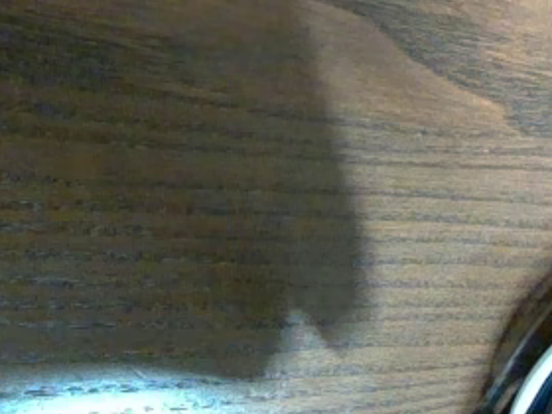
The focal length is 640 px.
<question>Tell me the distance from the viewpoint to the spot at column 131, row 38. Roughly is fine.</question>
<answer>It's roughly 8 cm from the lens.</answer>
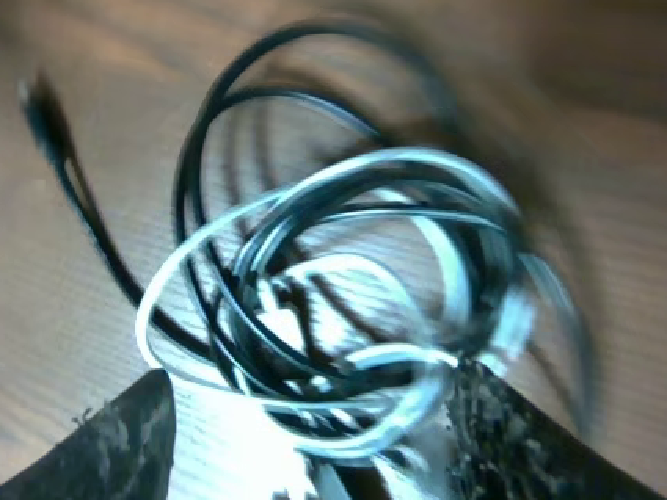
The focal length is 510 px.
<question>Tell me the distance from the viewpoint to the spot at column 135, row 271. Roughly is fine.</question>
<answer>It's roughly 20 cm from the lens.</answer>
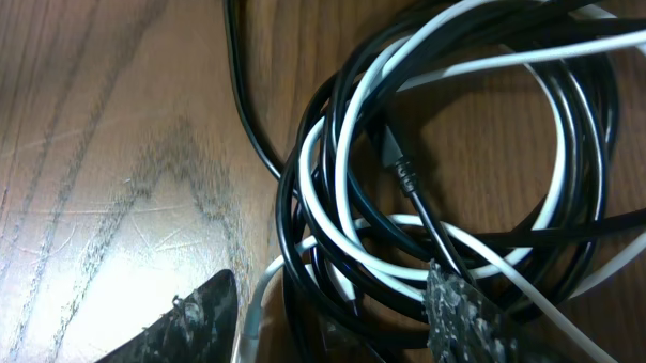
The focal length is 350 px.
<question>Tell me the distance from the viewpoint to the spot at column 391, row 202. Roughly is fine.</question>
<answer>It's roughly 11 cm from the lens.</answer>
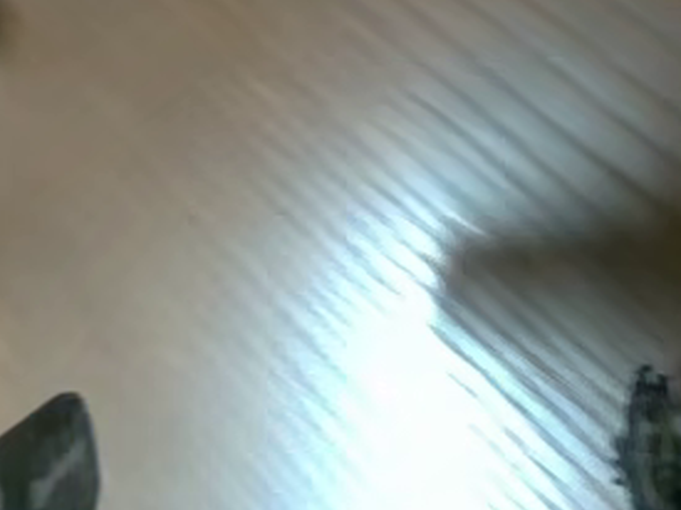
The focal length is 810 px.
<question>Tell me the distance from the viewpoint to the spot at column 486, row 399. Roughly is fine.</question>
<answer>It's roughly 12 cm from the lens.</answer>
